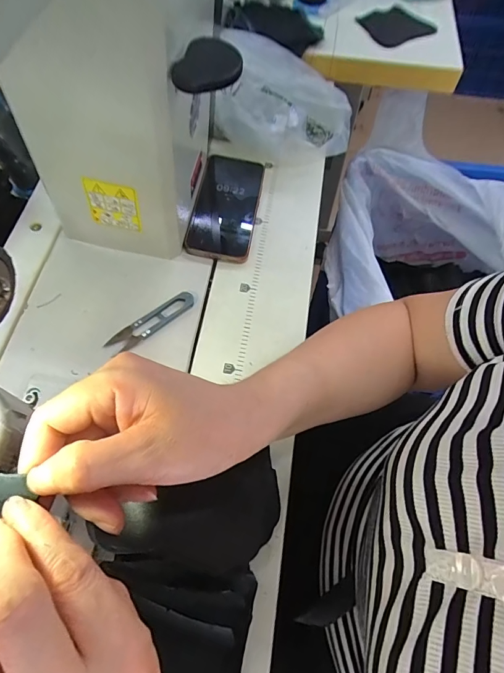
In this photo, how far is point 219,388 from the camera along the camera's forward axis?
213mm

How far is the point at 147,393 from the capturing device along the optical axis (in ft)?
0.604

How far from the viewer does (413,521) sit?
8.75 inches

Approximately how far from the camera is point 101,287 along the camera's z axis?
416 millimetres

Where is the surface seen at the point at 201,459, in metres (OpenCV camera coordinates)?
(-0.025, 0.061, 0.189)

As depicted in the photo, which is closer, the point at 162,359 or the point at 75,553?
the point at 75,553

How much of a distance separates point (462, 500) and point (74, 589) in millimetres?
188

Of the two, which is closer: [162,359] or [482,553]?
[482,553]

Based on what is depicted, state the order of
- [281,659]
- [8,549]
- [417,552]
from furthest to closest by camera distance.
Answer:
[281,659], [417,552], [8,549]

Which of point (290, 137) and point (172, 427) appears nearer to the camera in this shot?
point (172, 427)

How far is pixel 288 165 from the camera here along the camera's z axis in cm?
51.5

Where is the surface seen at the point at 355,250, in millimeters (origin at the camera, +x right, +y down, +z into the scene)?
(174, -145, 648)

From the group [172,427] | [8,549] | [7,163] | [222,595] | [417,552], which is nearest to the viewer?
[8,549]

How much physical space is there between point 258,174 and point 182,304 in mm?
232

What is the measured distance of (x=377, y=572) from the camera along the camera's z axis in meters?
0.233

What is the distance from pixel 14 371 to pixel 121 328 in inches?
4.12

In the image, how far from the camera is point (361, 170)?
31.03 inches

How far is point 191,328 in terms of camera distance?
415mm

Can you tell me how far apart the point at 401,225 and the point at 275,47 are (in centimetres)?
53.3

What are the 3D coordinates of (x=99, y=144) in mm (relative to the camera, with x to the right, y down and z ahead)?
(-125, -156, 314)

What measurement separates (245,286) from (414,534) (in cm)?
29.5

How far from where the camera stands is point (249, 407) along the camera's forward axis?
0.701 feet

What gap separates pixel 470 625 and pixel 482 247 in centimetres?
78.9
